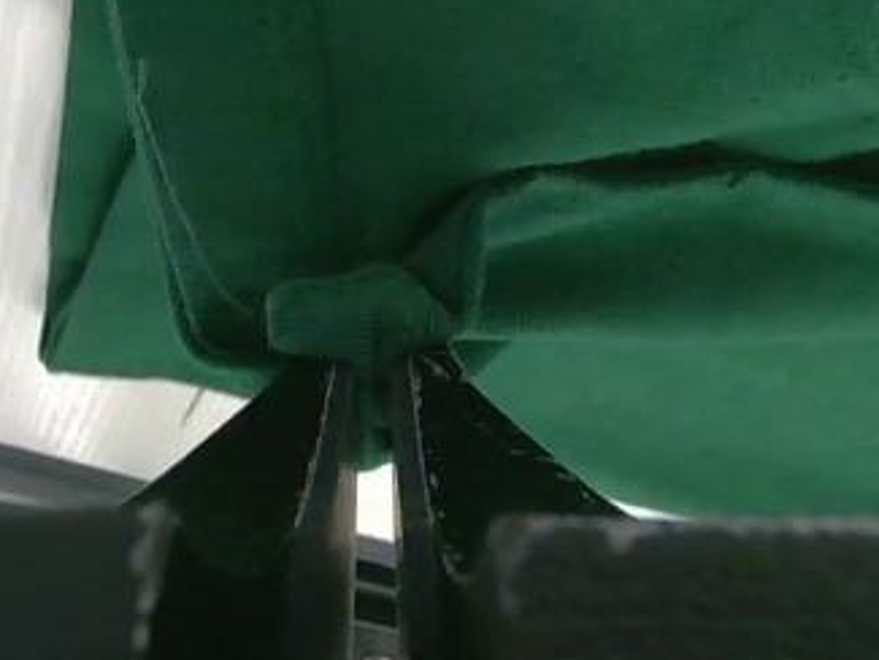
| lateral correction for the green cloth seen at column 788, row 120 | right: 2.2 in |
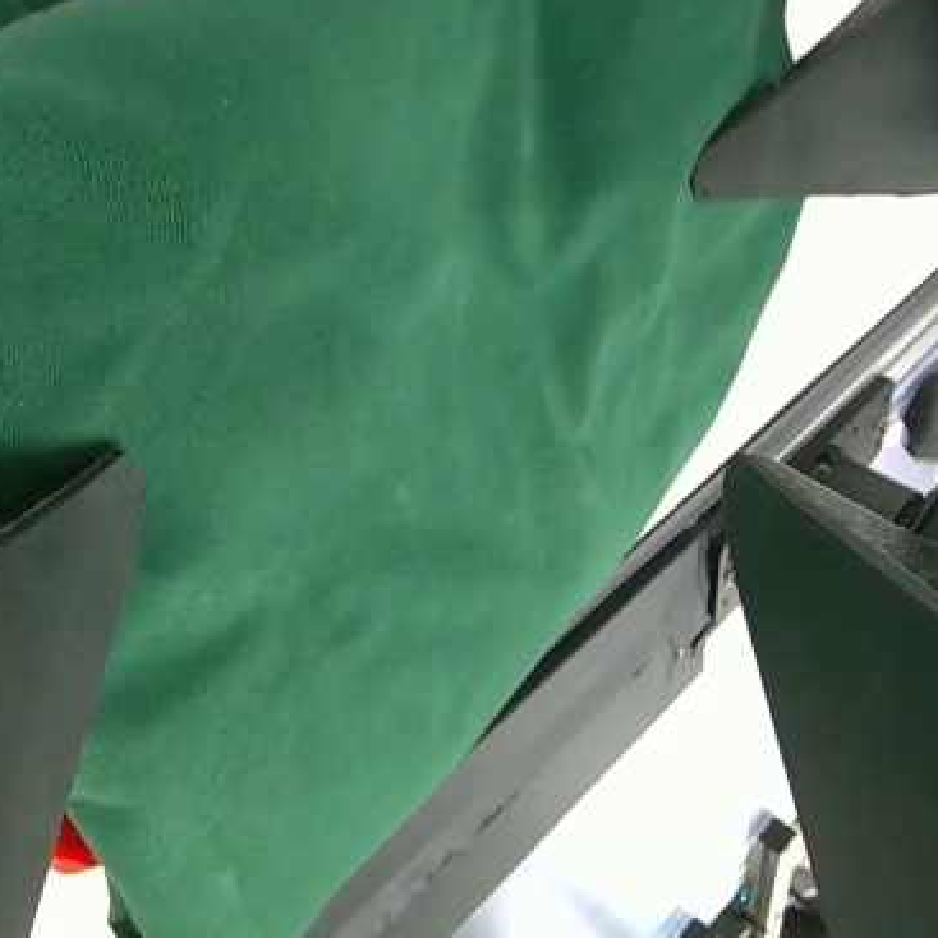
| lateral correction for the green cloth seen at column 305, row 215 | left: 0.7 in |
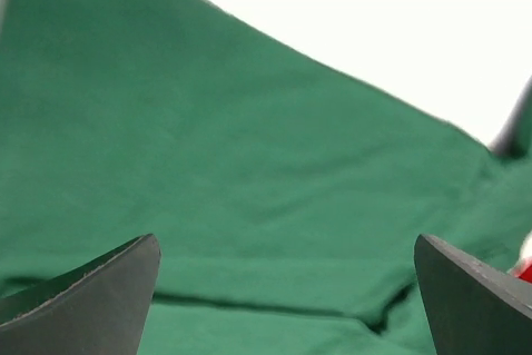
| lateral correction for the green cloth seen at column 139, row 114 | left: 2.6 in |
